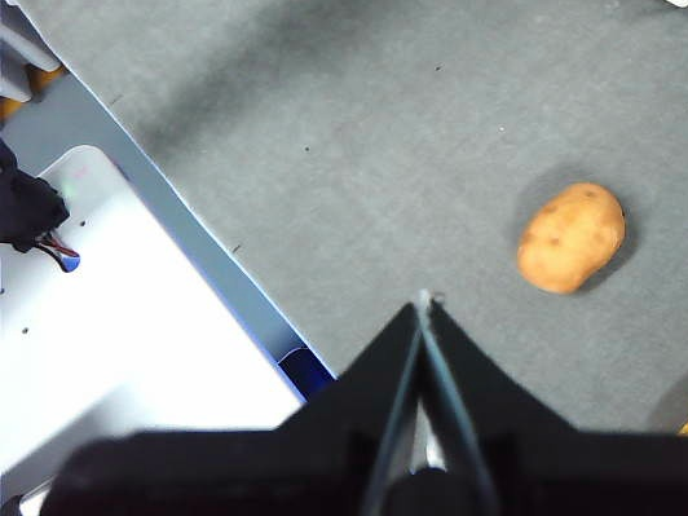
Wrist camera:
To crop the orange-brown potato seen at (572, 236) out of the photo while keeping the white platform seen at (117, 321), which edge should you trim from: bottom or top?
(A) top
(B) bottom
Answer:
(A) top
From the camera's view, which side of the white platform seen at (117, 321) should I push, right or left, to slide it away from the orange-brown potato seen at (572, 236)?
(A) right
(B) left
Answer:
(A) right
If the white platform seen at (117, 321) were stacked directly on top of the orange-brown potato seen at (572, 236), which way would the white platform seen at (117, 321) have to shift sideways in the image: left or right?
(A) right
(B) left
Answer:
(A) right
